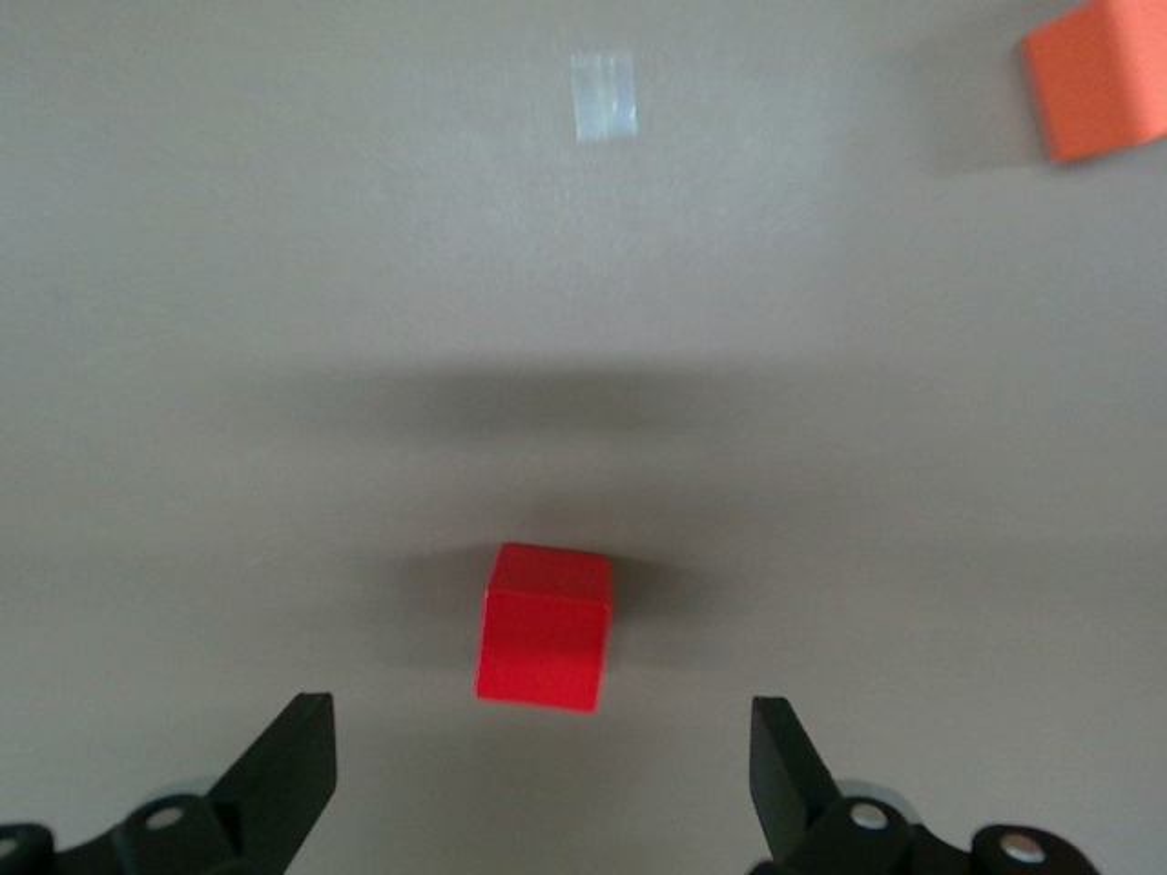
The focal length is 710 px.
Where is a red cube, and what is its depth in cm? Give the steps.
Location: (546, 626)
Edges: (534, 707), (555, 549)
Size in the image = sqrt((555 - 534)**2 + (707 - 549)**2) = 159 px
Physical size ~ 6.5 cm
Distance = focal length * physical size / size in the image = 710 * 6.5 / 159 = 29.0 cm
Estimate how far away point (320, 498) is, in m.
0.307
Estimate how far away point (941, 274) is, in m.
0.285
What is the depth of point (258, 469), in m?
0.304
